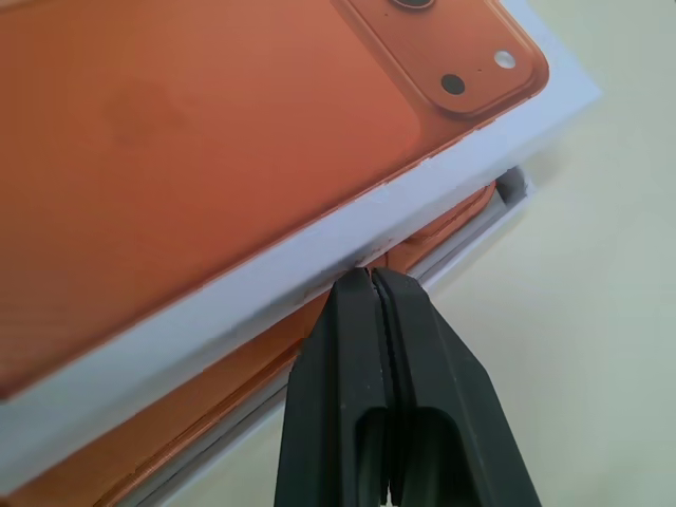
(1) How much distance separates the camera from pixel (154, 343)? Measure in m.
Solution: The camera is 0.073 m from pixel (154, 343).
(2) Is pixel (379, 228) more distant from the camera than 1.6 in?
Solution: Yes.
